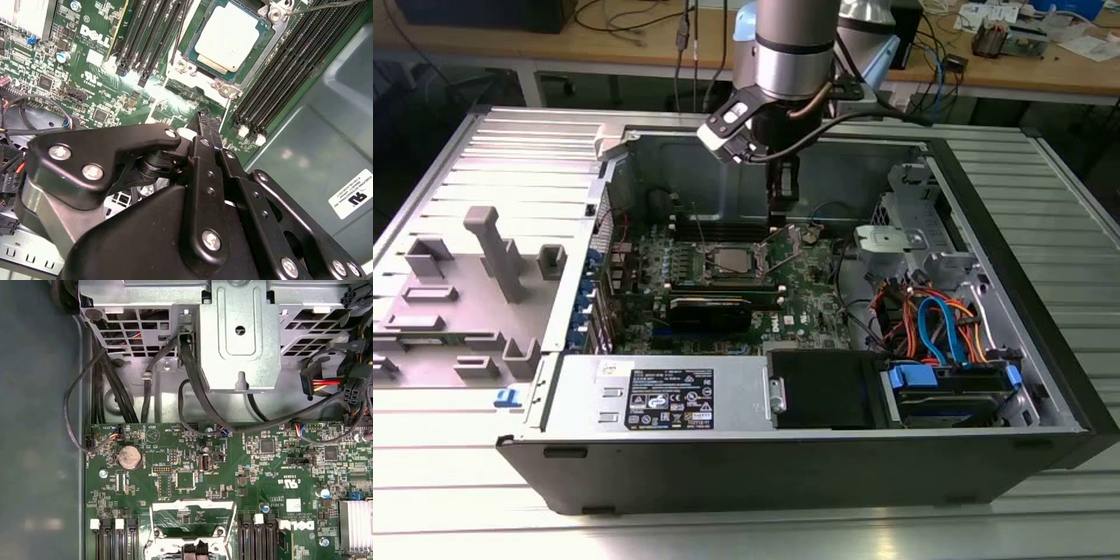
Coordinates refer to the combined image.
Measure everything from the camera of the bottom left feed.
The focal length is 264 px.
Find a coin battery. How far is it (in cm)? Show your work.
Pixel: (128, 457)
Edges: (119, 451), (139, 463)
Span in the image = √((139 − 119)² + (463 − 451)²) = 23 px
Actual span ≈ 2.0 cm
Depth = focal length × actual span ÷ span in the image = 264 × 2.0 ÷ 23 = 23.0 cm
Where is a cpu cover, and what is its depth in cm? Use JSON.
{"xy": [172, 505], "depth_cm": 23.1}
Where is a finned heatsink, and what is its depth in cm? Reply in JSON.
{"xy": [363, 522], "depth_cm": 22.1}
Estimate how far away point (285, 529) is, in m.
0.210
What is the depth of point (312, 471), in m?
0.235
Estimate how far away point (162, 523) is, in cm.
23.0
